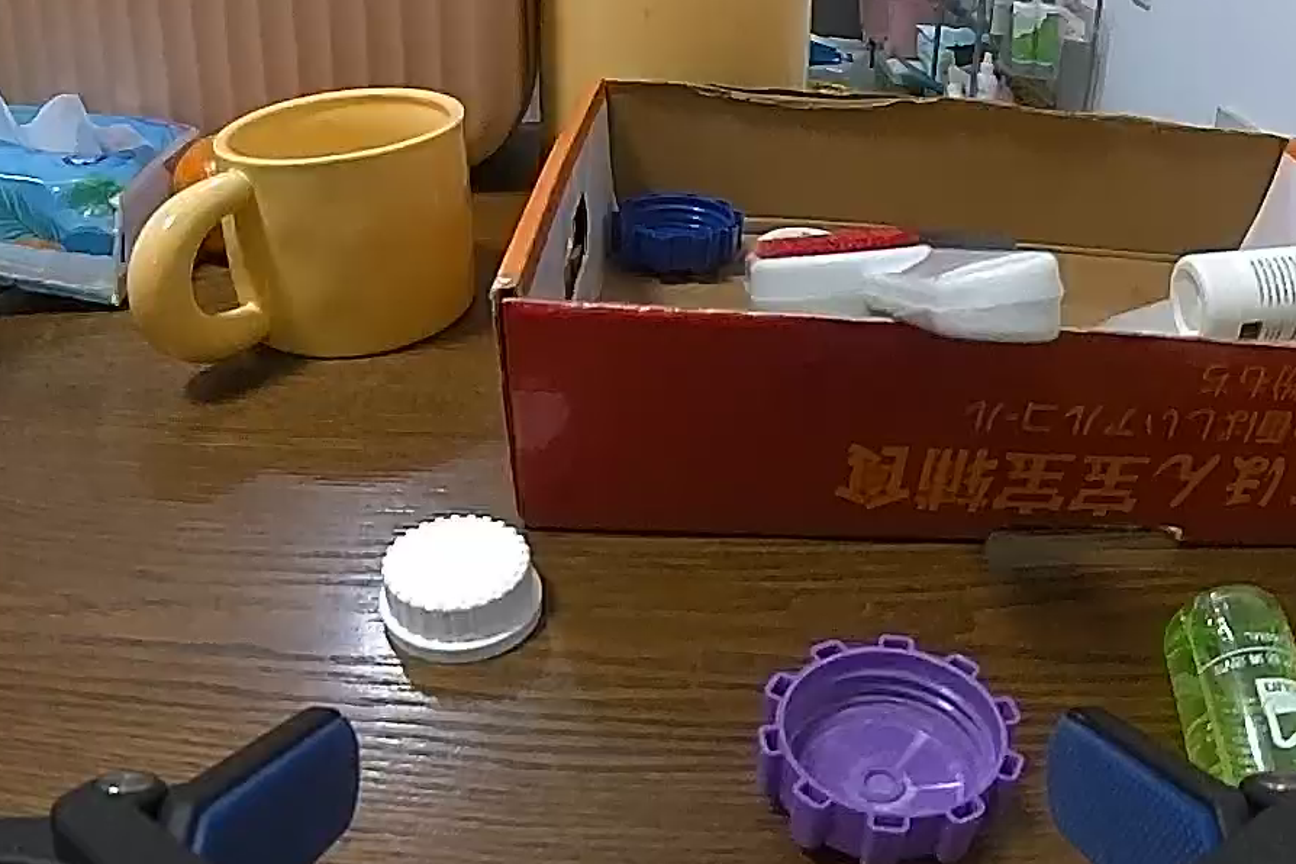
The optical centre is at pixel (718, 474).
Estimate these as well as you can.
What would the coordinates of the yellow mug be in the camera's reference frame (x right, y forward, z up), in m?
(-0.124, 0.343, 0.086)
